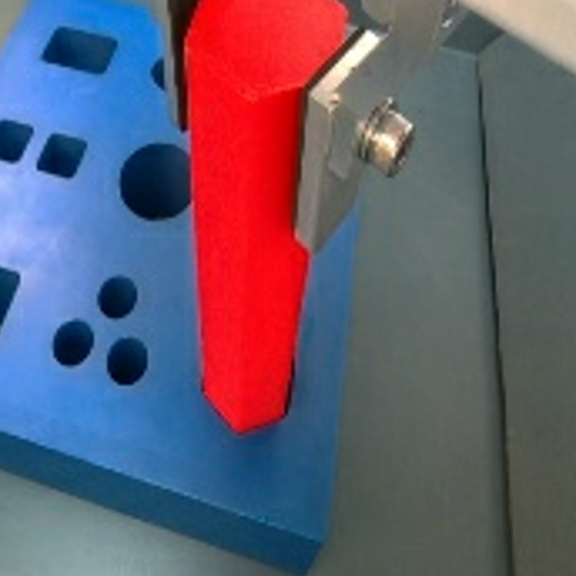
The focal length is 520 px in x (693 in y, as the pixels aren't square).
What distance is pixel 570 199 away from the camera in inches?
12.68

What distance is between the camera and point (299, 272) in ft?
0.531

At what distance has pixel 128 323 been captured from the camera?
0.241 metres

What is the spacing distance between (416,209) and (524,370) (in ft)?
0.344

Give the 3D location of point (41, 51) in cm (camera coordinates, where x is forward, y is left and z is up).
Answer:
(31.1, 15.5, 11.2)

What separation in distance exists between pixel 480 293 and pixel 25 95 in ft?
0.964

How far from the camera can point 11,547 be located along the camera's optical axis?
0.784ft

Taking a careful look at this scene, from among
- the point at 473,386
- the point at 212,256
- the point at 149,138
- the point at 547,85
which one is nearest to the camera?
the point at 212,256

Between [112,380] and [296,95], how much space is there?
0.153m

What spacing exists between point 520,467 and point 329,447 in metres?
0.113

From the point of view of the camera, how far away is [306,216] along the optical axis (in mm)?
129

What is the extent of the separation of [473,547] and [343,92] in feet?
0.738

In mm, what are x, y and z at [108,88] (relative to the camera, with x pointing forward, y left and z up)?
(304, 108, 91)

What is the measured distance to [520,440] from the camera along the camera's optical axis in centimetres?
28.8

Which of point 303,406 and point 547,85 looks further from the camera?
point 547,85

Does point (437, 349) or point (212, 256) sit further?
point (437, 349)

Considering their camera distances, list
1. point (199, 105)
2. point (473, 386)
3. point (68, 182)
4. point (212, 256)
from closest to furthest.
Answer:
point (199, 105)
point (212, 256)
point (68, 182)
point (473, 386)

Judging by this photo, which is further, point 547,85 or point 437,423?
point 547,85

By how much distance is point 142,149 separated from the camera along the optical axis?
289 millimetres

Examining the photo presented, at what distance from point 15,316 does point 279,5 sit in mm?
178

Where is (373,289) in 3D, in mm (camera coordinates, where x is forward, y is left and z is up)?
(331, -52, 0)

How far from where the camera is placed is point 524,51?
0.399 m

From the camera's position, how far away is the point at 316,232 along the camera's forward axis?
0.427ft
